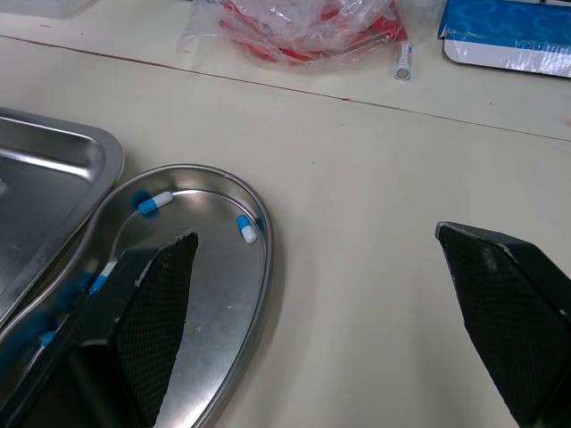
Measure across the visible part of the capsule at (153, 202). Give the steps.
Real span ≈ 2.3 cm
Opposite edges: (139, 210), (172, 194)
Span in the image = √((172 - 139)² + (210 - 194)²) = 37 px
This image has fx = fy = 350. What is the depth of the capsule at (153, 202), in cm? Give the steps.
Distance from the camera = focal length · real span / span in the image = 350 · 2.3 / 37 = 21.8 cm
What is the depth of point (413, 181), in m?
0.249
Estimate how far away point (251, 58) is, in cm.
35.0
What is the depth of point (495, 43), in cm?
32.1
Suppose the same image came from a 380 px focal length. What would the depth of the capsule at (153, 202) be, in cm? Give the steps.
Distance from the camera = focal length · real span / span in the image = 380 · 2.3 / 37 = 23.6 cm
